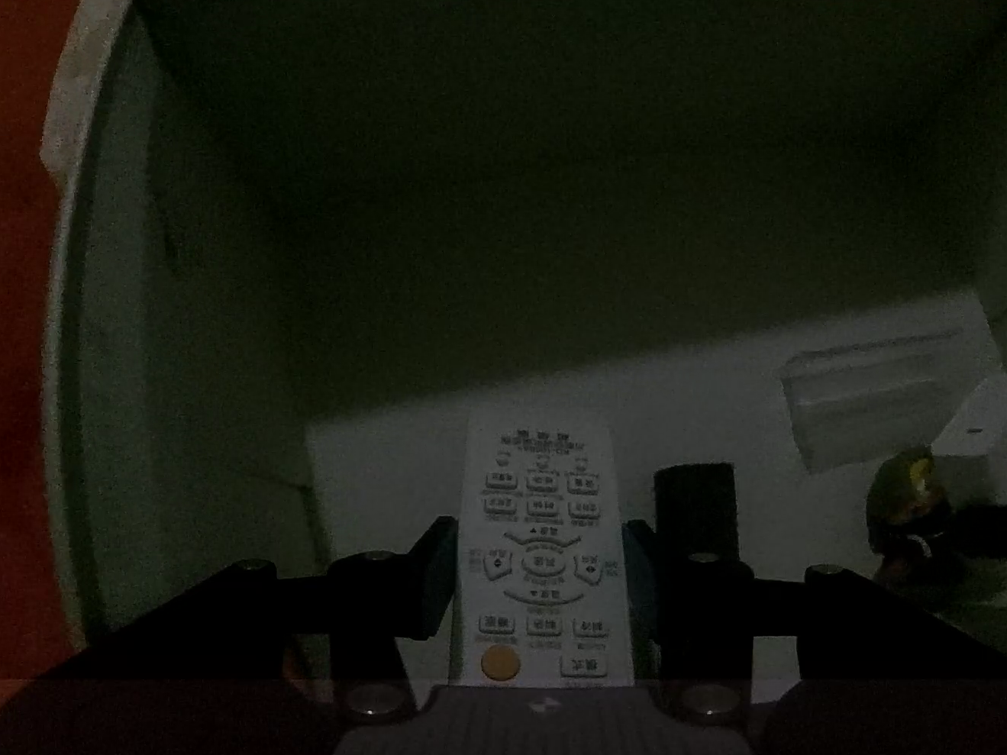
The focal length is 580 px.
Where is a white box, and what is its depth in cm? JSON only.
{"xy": [114, 341], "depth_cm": 9.3}
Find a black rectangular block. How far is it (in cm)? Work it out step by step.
Location: (693, 504)
Endpoints: (654, 516), (737, 512)
Apparent span = sqrt((737 - 654)^2 + (516 - 512)^2) = 83 px
Real span ≈ 2.9 cm
Depth = focal length * real span / apparent span = 580 * 2.9 / 83 = 20.3 cm
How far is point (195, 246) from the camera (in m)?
0.136
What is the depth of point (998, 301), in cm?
22.5
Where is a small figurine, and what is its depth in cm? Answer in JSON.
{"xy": [908, 501], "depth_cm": 18.8}
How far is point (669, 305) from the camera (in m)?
0.224
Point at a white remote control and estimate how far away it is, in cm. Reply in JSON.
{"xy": [540, 540], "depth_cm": 15.0}
